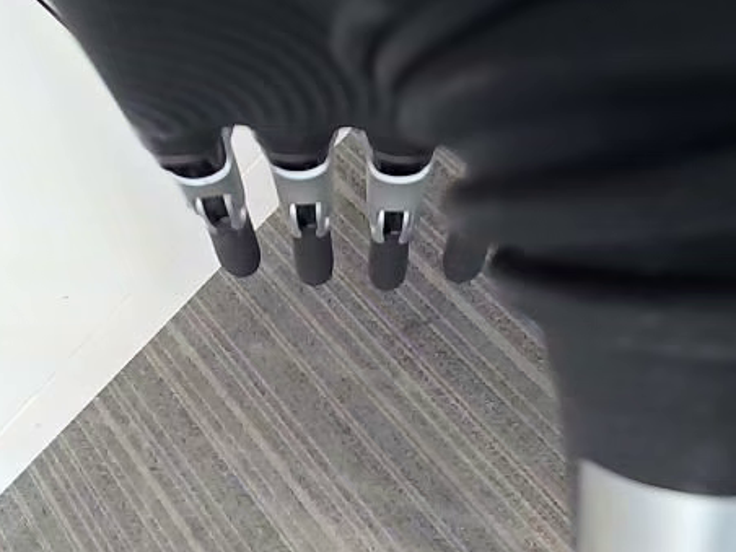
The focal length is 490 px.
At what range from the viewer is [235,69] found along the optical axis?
0.270 ft

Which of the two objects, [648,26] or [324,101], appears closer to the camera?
[648,26]

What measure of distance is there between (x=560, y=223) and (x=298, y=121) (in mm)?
55

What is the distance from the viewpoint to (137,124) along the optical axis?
108mm

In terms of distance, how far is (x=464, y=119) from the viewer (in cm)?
6.3

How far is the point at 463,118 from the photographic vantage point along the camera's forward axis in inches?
2.48

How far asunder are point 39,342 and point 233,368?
0.22 m

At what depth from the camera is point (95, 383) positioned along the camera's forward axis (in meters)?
0.65

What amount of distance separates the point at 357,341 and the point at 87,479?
385mm

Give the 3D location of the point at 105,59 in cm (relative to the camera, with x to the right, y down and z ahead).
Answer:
(-4.1, -3.4, 8.3)

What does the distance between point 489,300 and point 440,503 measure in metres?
0.22

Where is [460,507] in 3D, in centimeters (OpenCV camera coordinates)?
(9.5, 23.5, 47.6)

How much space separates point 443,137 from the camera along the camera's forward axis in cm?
7.0

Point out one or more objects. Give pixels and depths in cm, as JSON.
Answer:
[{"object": "striped floor", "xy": [334, 499], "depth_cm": 51.2}]

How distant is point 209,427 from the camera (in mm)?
576

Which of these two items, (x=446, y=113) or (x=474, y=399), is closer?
(x=446, y=113)

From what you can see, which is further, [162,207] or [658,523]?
[162,207]

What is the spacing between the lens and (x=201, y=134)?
10.9cm
